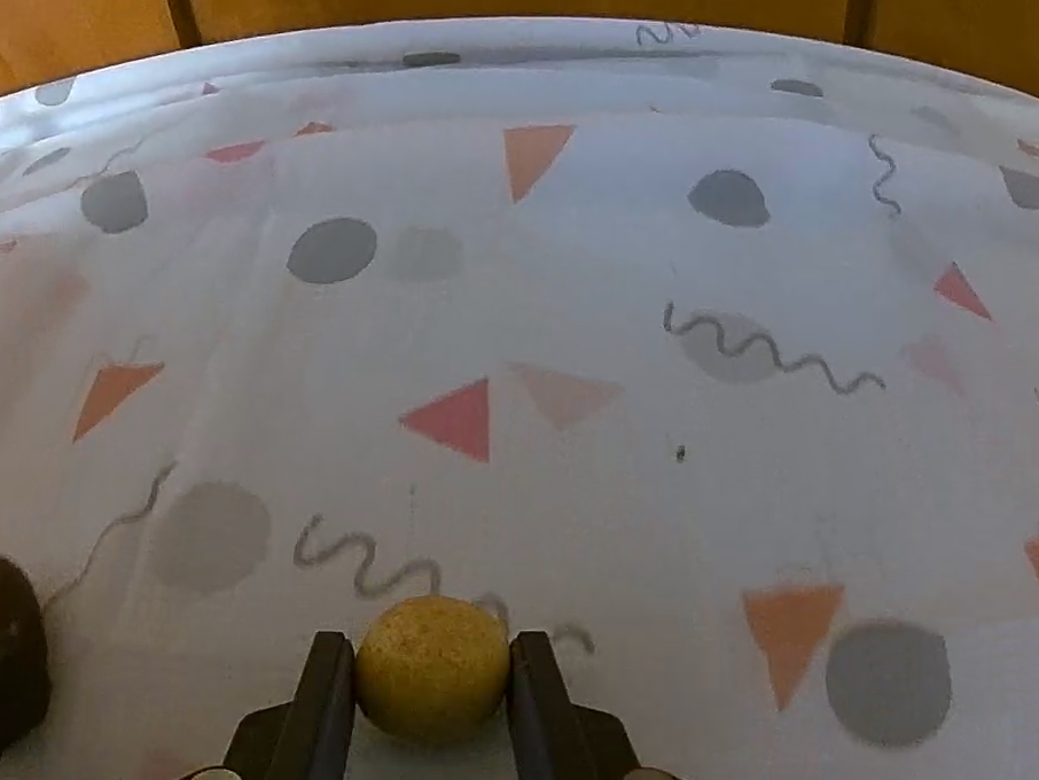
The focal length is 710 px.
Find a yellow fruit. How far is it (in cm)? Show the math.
Position in the image: (434, 668)
Edge pixels: (432, 593), (432, 747)
Span in pixels = 747 − 593 = 154 px
Actual span ≈ 2.6 cm
Distance from the camera = focal length × actual span / span in pixels = 710 × 2.6 / 154 = 12.0 cm
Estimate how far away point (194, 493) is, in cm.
16.6
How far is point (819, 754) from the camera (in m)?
0.11
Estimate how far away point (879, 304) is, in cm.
18.6
